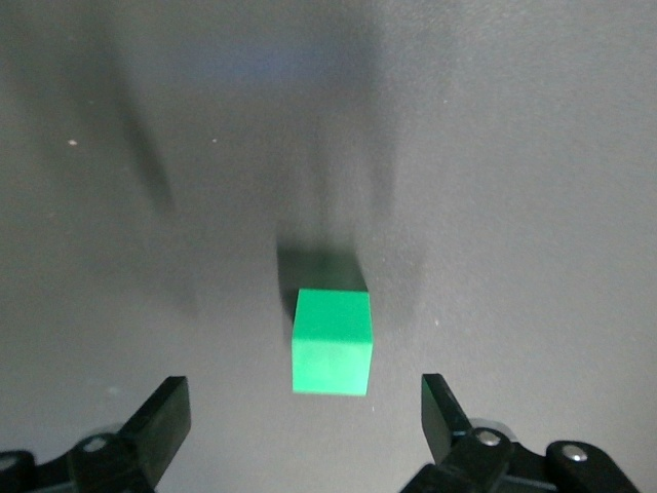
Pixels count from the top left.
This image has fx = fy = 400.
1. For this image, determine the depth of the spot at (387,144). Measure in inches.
Close to 6.2 inches.
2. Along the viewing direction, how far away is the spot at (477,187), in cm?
Somewhere near 16.5 centimetres.
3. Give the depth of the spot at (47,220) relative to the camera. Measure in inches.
The spot at (47,220) sits about 7.0 inches away.
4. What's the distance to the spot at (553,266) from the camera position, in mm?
It's 186 millimetres away.
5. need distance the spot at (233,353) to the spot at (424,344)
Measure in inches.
~4.2 inches
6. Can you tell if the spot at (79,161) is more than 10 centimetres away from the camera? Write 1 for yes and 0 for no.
1
